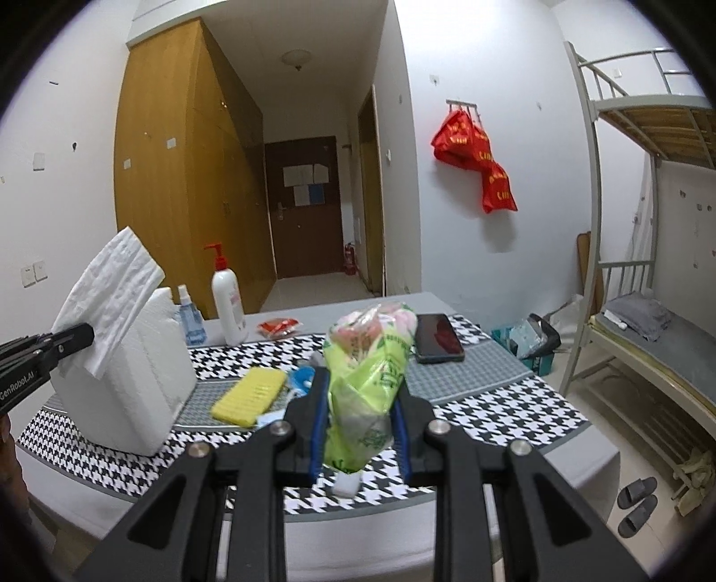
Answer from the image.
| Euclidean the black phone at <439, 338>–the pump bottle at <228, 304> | 383mm |
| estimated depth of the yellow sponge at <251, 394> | 338mm |
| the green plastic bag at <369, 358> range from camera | 105mm |
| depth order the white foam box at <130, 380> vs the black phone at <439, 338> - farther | The black phone |
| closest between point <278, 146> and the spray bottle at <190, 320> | The spray bottle at <190, 320> |
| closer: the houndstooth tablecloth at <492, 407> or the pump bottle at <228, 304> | The houndstooth tablecloth |
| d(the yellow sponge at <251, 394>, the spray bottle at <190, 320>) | 275mm |
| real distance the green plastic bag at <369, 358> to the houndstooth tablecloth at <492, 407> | 270mm |
